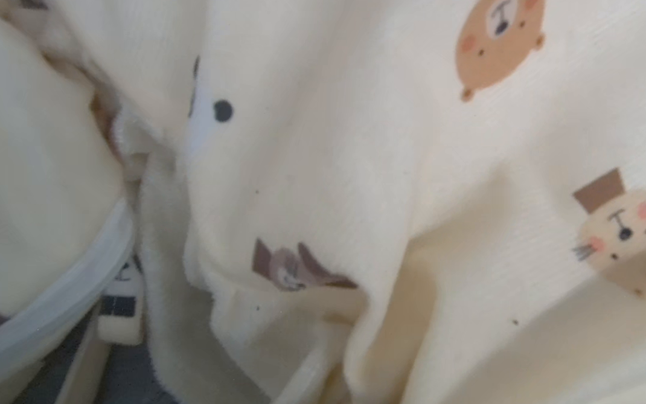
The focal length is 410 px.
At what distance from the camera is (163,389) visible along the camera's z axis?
162mm

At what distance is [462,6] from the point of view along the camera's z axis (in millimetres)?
82

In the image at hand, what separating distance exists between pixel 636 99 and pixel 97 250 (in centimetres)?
14.6

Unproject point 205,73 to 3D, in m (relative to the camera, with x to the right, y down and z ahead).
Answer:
(-0.027, -0.029, 0.105)

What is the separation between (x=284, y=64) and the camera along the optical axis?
9.9 centimetres

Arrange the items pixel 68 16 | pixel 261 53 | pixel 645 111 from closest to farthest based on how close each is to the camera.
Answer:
pixel 645 111 < pixel 261 53 < pixel 68 16

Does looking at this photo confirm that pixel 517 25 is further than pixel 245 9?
No

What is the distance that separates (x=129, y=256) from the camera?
0.139 meters

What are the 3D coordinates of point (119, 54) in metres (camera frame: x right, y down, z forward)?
(-0.055, -0.039, 0.128)

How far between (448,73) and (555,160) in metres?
0.030

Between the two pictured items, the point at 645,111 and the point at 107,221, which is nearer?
the point at 645,111

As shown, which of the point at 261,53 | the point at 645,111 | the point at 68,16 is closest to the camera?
the point at 645,111

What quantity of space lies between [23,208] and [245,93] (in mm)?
70

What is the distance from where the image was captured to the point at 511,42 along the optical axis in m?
0.082

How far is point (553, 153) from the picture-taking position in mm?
83

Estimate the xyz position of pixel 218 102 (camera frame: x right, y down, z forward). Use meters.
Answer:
(-0.024, -0.022, 0.105)

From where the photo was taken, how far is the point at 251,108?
0.103 m

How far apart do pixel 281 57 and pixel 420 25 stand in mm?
34

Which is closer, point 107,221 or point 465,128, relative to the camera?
point 465,128

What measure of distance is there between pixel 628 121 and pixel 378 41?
0.058 meters

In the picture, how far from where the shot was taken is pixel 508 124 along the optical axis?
3.36 inches

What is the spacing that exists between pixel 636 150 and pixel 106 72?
0.464ft

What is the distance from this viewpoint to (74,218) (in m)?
0.131
